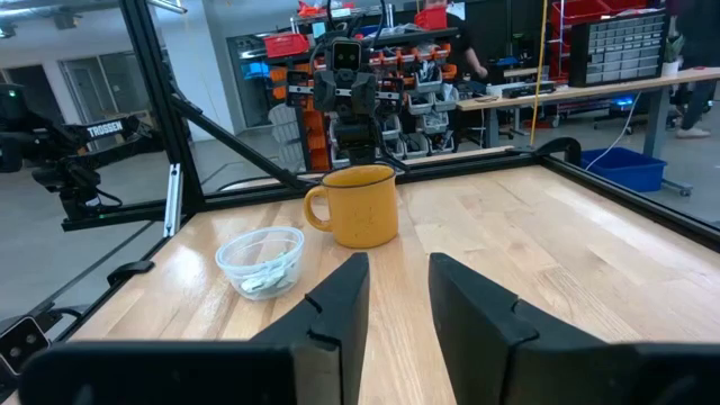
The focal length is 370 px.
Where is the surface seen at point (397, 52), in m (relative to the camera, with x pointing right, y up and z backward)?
(0.211, 0.920, -2.174)

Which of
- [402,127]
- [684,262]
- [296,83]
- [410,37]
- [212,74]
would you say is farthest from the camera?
[212,74]

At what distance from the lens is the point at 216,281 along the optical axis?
18.84 inches

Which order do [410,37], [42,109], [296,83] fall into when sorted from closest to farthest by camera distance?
1. [296,83]
2. [42,109]
3. [410,37]

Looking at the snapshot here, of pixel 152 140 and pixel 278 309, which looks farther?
pixel 152 140

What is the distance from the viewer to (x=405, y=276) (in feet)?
1.414

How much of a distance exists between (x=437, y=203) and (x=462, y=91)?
204.1cm

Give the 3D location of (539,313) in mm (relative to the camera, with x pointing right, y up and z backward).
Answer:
(33, -20, -69)

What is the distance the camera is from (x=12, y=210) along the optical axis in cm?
416.8

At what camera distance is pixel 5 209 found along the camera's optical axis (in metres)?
4.260

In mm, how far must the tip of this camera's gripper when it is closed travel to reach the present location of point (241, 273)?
311

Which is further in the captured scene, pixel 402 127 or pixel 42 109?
pixel 402 127

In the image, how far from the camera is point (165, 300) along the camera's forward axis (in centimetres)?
45.0

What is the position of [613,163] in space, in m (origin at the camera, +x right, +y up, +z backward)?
(1.836, 0.314, -2.650)

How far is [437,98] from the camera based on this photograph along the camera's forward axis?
2237mm

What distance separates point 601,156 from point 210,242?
9.438 ft

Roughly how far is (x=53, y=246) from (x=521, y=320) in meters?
3.990

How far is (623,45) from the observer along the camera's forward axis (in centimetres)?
222.8

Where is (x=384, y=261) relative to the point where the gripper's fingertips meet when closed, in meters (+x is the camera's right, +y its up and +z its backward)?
(0.017, -0.052, -0.360)

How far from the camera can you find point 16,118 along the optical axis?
64.5cm

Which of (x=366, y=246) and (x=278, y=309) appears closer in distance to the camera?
(x=278, y=309)

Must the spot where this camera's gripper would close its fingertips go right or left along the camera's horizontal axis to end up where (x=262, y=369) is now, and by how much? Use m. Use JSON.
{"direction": "left", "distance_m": 0.020}

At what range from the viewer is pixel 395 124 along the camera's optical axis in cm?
238.6

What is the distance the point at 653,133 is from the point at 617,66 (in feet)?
2.333

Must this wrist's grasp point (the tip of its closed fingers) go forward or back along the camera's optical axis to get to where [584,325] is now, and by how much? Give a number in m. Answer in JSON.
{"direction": "forward", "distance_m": 0.210}

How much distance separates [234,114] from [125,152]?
15.945 feet

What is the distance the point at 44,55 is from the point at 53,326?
20.192 feet
